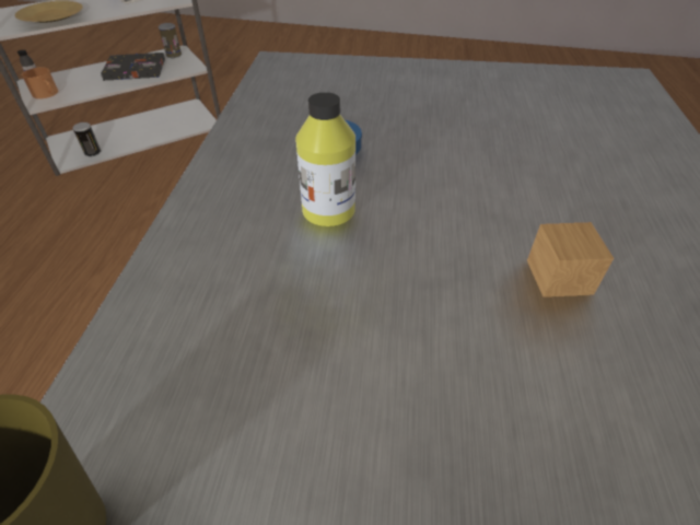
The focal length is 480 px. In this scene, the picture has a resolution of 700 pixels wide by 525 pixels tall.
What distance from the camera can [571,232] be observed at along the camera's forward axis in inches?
17.13

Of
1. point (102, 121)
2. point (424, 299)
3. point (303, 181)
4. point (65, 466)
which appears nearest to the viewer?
point (65, 466)

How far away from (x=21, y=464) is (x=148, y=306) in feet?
0.550

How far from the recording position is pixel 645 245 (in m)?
0.493

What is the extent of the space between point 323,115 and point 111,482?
1.108ft

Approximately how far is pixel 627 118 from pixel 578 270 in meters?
0.386

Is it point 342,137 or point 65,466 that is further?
point 342,137

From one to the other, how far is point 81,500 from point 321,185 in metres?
0.321

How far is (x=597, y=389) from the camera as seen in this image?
0.376 meters

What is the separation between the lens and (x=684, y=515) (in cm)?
31.1

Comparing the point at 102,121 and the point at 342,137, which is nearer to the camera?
the point at 342,137

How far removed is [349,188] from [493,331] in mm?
202

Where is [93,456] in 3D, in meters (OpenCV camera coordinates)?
(-0.183, 0.138, 0.339)

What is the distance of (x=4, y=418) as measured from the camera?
26.8cm

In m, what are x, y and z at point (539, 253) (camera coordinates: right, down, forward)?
(0.178, -0.009, 0.448)

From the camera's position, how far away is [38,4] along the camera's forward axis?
1.696 metres

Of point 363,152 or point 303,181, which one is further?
point 363,152

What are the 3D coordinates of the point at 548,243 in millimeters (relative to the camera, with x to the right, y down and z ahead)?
(179, -17, 429)

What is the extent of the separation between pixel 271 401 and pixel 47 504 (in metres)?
0.161

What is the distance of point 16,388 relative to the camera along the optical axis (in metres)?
1.211

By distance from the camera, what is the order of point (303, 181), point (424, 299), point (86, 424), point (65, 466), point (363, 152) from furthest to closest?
point (363, 152)
point (303, 181)
point (424, 299)
point (86, 424)
point (65, 466)

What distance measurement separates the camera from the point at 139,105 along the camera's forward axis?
2273 mm

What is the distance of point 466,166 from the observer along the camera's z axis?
0.594m
